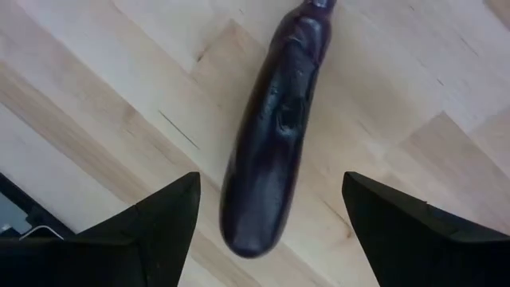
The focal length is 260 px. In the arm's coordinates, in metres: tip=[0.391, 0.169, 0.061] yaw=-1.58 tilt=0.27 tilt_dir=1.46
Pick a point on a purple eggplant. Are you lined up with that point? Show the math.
Purple eggplant: pixel (274, 143)
Going straight down, the gripper lands at: (288, 161)
Offset right in the image ≈ -0.008 m
Offset up in the image ≈ 0.009 m
Image right, in the arm's axes = (cos(yaw), sin(yaw)) = (cos(-1.58), sin(-1.58)) = (-0.009, -1.000)
Image up, in the arm's axes = (-sin(yaw), cos(yaw)) = (1.000, -0.009)
Move = offset right × image right + offset up × image up = -0.008 × (-0.009, -1.000) + 0.009 × (1.000, -0.009) = (0.009, 0.008) m
New position = tip + move = (0.391, 0.169) + (0.009, 0.008) = (0.400, 0.177) m
Distance to move = √(0.009² + 0.008²) = 0.012 m
Lined up (within 0.02 m)? 0.012 < 0.02, so yes
